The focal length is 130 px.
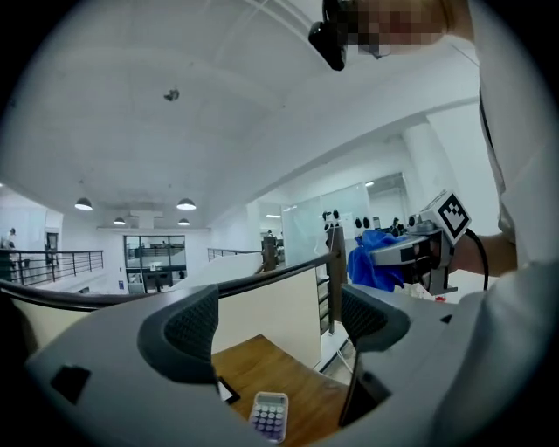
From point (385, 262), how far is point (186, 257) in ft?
23.36

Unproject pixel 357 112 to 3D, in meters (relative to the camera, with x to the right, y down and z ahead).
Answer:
(0.796, -1.173, 1.053)

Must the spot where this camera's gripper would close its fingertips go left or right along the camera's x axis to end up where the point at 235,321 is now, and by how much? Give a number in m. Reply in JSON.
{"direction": "left", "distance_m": 0.225}

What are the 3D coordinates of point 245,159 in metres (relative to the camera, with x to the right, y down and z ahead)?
(-0.866, -1.443, 2.824)

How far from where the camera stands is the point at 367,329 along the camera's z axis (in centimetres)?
6.3

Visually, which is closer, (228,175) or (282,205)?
(228,175)

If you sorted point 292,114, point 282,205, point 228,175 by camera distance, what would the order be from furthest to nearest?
1. point 282,205
2. point 228,175
3. point 292,114

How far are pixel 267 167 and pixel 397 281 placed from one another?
7.729 ft

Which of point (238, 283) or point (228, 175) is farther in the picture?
point (228, 175)

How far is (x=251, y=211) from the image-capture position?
133.28 inches

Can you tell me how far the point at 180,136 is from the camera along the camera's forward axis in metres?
2.11

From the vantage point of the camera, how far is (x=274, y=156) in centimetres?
207.2

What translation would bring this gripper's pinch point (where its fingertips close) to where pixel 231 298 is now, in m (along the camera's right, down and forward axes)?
(-0.238, 0.286, 0.399)

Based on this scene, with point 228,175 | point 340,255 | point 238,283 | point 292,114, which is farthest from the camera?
point 228,175

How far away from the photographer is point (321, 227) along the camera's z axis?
3.58 m

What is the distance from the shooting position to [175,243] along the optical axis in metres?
5.15

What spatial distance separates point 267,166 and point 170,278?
21.017 feet

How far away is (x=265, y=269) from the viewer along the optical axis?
2378 millimetres

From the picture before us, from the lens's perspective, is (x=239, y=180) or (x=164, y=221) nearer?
(x=239, y=180)

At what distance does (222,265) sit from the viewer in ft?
6.28

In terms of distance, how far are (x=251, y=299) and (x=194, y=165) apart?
3.89 metres

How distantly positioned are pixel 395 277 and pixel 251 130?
321.0cm

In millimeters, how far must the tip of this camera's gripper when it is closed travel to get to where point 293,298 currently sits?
762

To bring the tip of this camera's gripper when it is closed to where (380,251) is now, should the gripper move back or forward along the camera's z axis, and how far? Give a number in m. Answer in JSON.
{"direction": "forward", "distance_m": 0.060}

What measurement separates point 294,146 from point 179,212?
5424 millimetres

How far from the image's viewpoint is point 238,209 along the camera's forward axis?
3.67 m

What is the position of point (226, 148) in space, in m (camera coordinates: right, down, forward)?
(-1.392, -1.791, 2.855)
